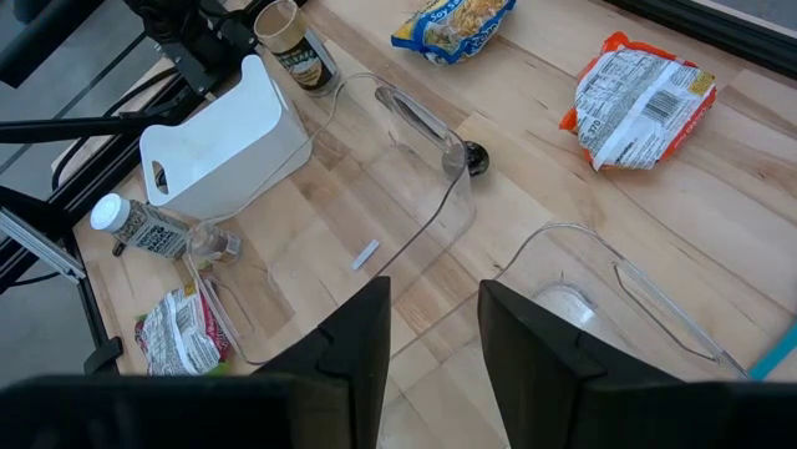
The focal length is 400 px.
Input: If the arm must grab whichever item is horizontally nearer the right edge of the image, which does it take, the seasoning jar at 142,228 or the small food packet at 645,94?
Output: the small food packet
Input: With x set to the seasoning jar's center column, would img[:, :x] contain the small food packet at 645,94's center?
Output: no
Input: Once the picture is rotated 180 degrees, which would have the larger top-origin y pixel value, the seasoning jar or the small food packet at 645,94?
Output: the small food packet
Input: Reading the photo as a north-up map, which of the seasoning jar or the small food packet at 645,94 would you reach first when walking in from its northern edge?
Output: the small food packet
